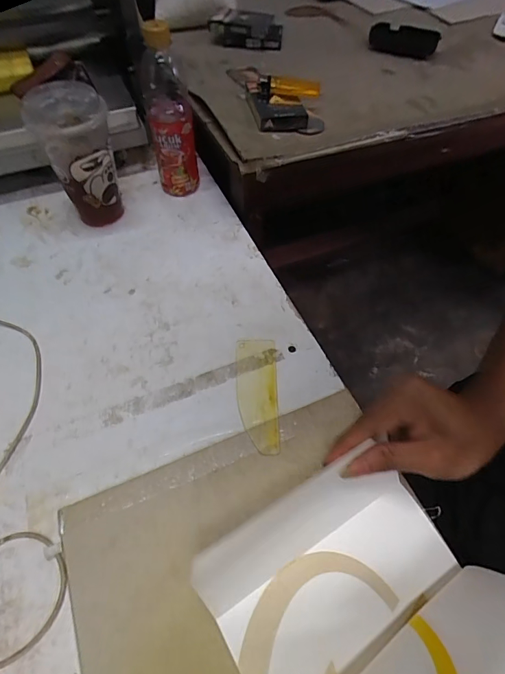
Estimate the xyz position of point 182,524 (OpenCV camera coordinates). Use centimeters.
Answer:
(-5.7, 15.2, 31.6)

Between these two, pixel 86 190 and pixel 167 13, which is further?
pixel 167 13

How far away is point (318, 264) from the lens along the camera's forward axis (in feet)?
4.807

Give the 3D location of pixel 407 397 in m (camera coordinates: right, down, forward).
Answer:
(0.113, 0.044, 0.284)

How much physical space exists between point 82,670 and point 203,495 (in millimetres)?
136

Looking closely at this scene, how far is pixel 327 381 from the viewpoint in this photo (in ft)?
1.291

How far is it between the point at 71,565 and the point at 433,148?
66.9 cm

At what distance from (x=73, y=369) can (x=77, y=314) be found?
7.5 cm

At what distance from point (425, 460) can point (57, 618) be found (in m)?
0.290

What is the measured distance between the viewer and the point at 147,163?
2.059 feet

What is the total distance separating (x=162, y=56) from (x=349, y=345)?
98.3cm

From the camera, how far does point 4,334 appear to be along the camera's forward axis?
1.393 feet

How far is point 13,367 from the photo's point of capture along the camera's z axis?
0.405 meters

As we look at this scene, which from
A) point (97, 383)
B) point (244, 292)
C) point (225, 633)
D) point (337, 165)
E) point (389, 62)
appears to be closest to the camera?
point (225, 633)

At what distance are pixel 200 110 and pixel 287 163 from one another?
180mm

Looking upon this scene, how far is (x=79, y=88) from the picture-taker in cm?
45.7

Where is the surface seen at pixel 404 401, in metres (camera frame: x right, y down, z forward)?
(0.110, 0.047, 0.283)

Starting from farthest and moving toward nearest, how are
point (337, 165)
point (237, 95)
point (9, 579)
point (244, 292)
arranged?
1. point (237, 95)
2. point (337, 165)
3. point (244, 292)
4. point (9, 579)

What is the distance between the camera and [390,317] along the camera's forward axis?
1.349 metres

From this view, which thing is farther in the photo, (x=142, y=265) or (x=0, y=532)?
(x=142, y=265)

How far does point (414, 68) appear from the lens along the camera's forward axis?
0.623 m

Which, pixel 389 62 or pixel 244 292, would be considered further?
pixel 389 62

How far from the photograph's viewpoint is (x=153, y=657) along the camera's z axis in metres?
0.267
